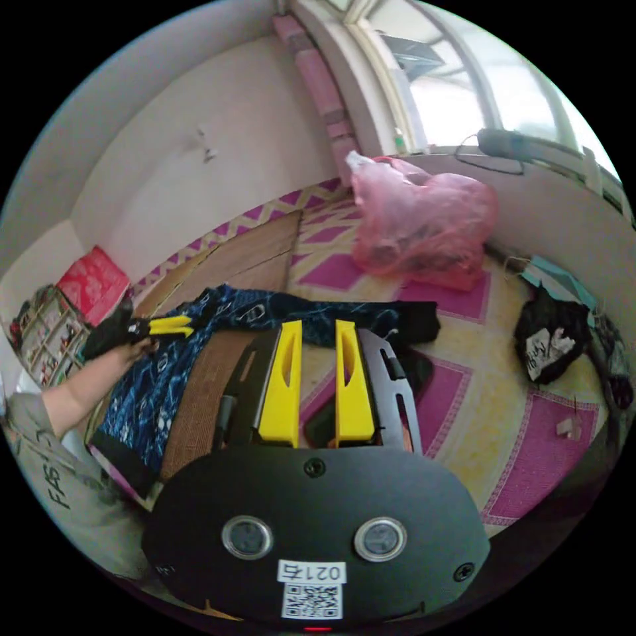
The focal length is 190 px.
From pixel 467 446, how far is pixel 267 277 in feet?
2.21

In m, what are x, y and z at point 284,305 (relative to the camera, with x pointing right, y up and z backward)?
(-0.080, 0.041, -0.436)

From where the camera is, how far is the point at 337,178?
1.46m

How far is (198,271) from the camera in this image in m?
1.13

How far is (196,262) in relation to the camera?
144.2 centimetres

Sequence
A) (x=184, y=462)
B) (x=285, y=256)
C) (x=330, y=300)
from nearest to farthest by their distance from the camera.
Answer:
(x=184, y=462)
(x=330, y=300)
(x=285, y=256)

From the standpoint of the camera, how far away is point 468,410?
0.613ft

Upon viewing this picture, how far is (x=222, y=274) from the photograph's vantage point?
2.818ft

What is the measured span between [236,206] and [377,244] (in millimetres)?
1782

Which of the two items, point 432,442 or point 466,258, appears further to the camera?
point 466,258

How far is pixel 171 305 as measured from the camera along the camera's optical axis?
0.83 m

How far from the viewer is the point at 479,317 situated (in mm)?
273

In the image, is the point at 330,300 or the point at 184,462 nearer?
the point at 184,462

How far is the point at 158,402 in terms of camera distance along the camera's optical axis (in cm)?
35.2

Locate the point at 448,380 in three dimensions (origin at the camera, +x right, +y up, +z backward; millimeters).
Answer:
(189, -83, -226)

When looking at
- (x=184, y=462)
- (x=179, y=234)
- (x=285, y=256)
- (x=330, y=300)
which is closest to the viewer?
(x=184, y=462)

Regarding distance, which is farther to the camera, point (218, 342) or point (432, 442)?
point (218, 342)

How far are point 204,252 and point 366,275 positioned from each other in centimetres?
193.9

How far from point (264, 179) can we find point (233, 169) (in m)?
0.33

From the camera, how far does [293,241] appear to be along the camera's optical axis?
855 millimetres

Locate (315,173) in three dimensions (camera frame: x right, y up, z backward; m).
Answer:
(-0.030, 1.401, -1.427)

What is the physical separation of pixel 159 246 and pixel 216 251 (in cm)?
110.6

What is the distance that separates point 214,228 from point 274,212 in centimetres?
68.6
